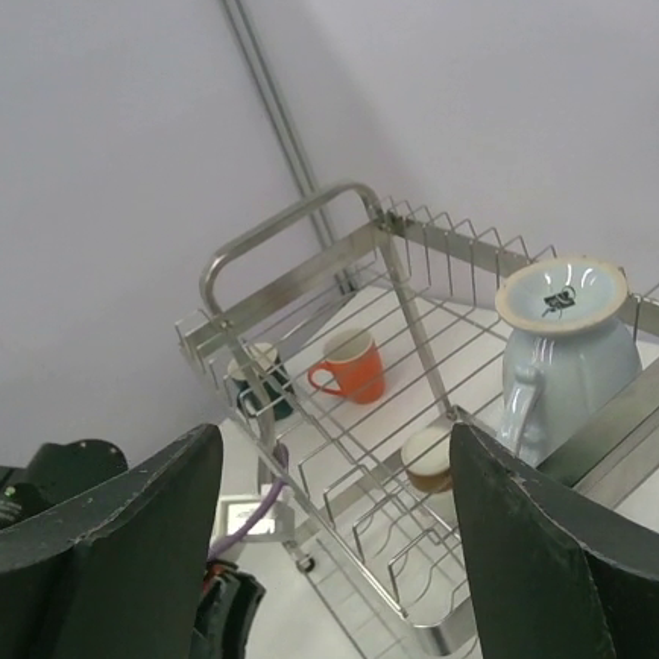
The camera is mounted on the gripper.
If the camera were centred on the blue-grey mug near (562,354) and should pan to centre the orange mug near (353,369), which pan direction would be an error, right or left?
Right
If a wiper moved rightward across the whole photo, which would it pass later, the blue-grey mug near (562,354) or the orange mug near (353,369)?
The blue-grey mug
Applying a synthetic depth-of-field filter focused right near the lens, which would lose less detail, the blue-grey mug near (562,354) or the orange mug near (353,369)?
The blue-grey mug
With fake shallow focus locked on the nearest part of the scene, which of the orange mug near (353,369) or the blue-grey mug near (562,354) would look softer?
The orange mug
